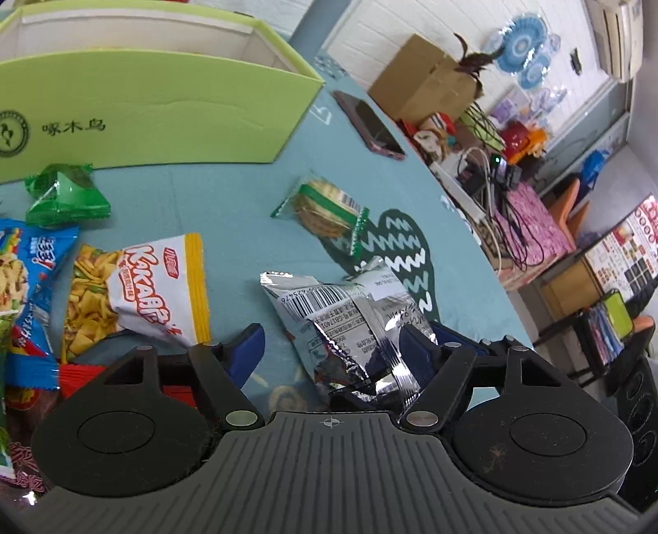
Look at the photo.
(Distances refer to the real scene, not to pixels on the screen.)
Operator: Can you estimate how far the point at (96, 166) is from the point at (530, 317)? A rough figure will do.
Robot: 276 cm
Operator: What is the distance between the camera and the point at (246, 12)? A rough figure will do.
Robot: 50 cm
Operator: How much distance separates the camera from the point at (551, 189)? A rough figure will do.
Robot: 242 cm
Operator: So which is further, the point at (268, 191) or the point at (96, 166)?
Robot: the point at (268, 191)
